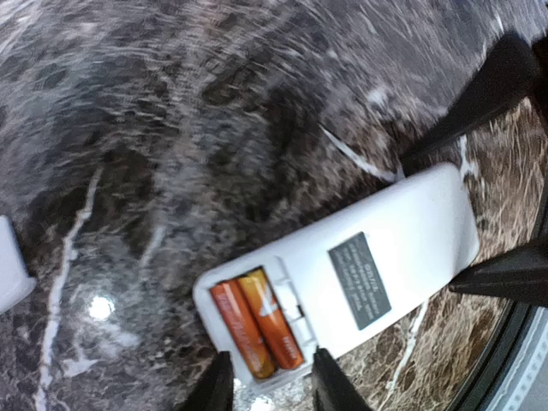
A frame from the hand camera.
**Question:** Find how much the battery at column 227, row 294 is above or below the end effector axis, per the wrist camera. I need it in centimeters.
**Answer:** The up/down move of the end effector in its own frame that lines it up with the battery at column 227, row 294 is 1.8 cm up.

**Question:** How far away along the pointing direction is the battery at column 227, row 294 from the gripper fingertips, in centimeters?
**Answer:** For the fingertips to be even with the battery at column 227, row 294, the arm must advance 1.6 cm.

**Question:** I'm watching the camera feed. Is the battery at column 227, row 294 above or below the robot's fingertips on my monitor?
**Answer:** The battery at column 227, row 294 appears above the robot's fingertips in the shot.

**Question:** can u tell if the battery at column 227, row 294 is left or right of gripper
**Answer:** In the photo, the battery at column 227, row 294 is found to the left of the gripper.

